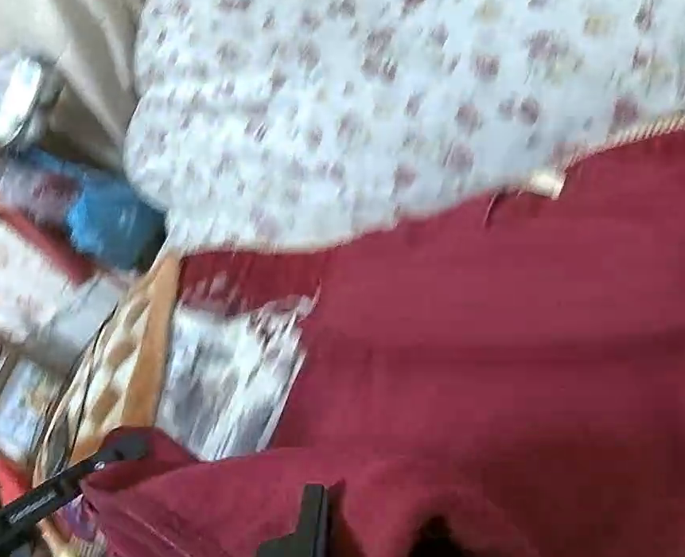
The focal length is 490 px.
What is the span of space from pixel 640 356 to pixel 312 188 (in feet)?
1.66

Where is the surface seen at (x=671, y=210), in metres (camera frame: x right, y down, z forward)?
(0.206, -0.052, 0.265)

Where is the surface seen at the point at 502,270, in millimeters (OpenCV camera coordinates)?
(107, -8, 325)

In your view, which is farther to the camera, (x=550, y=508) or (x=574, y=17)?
(x=574, y=17)

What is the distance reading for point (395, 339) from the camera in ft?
1.16

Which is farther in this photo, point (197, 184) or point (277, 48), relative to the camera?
point (197, 184)

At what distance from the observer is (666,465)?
17.0 cm

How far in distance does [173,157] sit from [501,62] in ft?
2.09

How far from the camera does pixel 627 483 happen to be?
17.8cm

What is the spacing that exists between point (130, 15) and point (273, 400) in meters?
0.84

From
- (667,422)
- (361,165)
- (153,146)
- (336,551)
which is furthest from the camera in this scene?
(153,146)

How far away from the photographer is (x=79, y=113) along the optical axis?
1191 millimetres

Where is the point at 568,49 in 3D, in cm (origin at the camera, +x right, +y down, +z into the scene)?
(19.6, -21.2, 38.0)

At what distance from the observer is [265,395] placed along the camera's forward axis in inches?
19.33

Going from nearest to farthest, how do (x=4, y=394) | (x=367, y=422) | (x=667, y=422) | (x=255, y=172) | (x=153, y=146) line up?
1. (x=667, y=422)
2. (x=367, y=422)
3. (x=255, y=172)
4. (x=153, y=146)
5. (x=4, y=394)

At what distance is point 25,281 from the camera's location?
1409 mm

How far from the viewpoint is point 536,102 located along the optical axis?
42.2 centimetres

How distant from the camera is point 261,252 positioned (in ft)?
2.45

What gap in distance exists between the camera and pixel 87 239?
106.4 cm

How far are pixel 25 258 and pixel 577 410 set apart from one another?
1612mm

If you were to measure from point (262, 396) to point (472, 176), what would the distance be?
316 mm

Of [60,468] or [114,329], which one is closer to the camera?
[60,468]

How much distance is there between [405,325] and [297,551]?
0.28m
